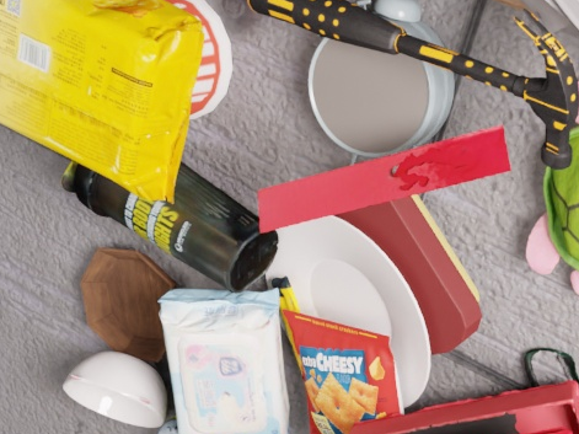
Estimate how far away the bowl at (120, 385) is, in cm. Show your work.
Edges: (67, 375), (167, 412)
Real span across the view ≈ 11.4 cm
Span in the image = sqrt((167 - 67)^2 + (412 - 375)^2) = 107 px
Focal length ≈ 1130 px
Depth = focal length * real span / span in the image = 1130 * 11.4 / 107 = 120.4 cm
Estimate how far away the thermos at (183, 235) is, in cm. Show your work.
Edges: (70, 164), (263, 274)
Real span across the view ≈ 21.3 cm
Span in the image = sqrt((263 - 70)^2 + (274 - 164)^2) = 222 px
Depth = focal length * real span / span in the image = 1130 * 21.3 / 222 = 108.4 cm
